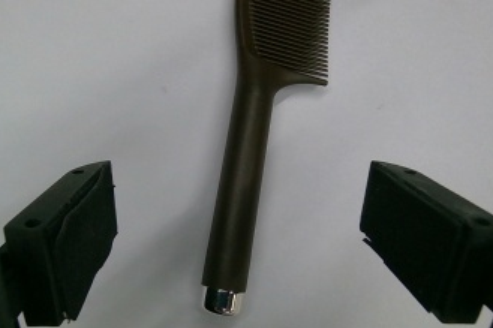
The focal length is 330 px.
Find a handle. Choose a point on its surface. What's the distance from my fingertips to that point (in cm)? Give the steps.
Where the fingertips would meet: pixel (247, 185), depth ≈ 11.2 cm
Handle: pixel (228, 253), depth ≈ 13.2 cm
Forward = object depth − fingertip depth = 13.2 − 11.2 = 2.0 cm
Right of the fingertips ≈ -0.6 cm
Down from the fingertips ≈ 2.8 cm
Straight-line distance = √(forward² + right² + down²) = √(2.0² + (-0.6)² + 2.8²) = 3.5 cm
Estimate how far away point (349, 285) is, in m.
0.154
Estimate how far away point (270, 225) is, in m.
0.155
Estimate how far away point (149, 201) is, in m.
0.152
